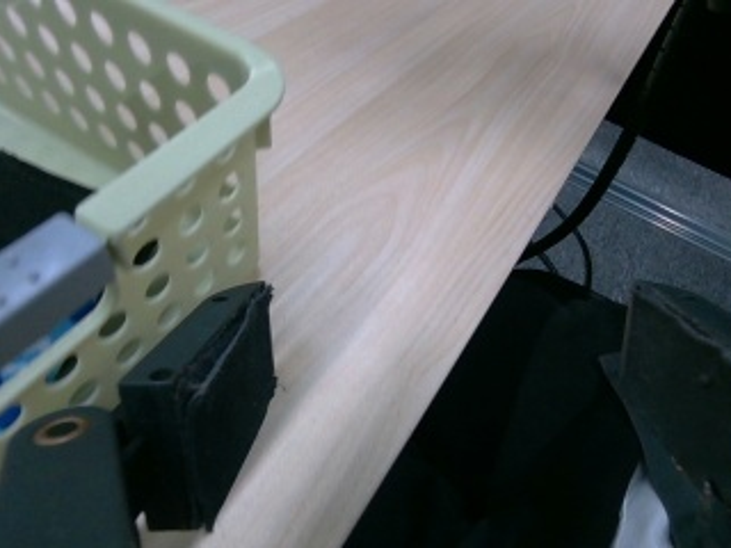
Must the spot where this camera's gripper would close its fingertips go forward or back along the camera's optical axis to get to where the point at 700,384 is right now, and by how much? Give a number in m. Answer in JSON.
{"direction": "back", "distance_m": 0.043}

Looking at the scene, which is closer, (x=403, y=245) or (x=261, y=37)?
(x=403, y=245)

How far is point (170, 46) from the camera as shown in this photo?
145 mm

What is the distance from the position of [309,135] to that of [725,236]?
4.177ft

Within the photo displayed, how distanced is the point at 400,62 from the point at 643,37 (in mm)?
202

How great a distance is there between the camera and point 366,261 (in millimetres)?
202

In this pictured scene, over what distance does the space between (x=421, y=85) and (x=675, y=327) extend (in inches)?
9.27

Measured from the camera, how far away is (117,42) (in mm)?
157

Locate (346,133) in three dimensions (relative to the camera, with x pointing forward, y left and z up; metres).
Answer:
(0.248, 0.009, 0.070)

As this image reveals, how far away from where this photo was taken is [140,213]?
99mm

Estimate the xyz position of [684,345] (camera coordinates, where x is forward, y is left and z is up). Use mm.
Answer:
(73, -50, -11)

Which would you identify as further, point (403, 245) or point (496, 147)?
point (496, 147)

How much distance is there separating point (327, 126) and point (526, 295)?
0.18 meters

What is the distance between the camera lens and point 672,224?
1133mm

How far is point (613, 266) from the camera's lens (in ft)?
3.41

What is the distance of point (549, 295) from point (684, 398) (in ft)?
0.94

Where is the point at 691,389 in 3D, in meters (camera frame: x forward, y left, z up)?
(0.071, -0.050, -0.018)

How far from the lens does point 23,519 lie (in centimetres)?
5.1

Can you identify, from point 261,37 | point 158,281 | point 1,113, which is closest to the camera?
point 158,281

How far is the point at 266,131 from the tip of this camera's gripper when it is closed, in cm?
7.5

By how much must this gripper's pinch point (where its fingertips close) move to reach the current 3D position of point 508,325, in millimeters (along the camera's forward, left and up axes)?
(209, -75, -27)

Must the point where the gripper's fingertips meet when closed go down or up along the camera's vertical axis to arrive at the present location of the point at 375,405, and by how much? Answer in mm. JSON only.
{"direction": "down", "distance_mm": 37}

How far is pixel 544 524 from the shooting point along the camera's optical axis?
0.24 m

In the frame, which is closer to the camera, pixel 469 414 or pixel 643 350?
pixel 643 350

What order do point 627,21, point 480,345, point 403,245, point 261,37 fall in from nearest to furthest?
point 403,245 < point 261,37 < point 480,345 < point 627,21

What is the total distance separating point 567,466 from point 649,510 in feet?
0.15

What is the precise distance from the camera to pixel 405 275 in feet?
0.66
